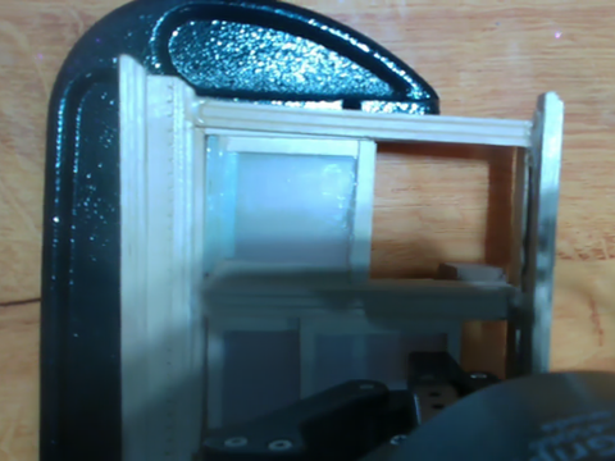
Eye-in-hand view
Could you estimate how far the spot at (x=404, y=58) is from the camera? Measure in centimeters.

22.9 cm

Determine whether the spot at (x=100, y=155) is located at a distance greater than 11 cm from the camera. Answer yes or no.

Yes

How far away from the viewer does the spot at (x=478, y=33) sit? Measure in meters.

0.230 m

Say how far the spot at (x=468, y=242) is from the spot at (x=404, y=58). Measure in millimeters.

79 mm

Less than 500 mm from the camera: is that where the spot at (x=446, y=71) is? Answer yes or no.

Yes

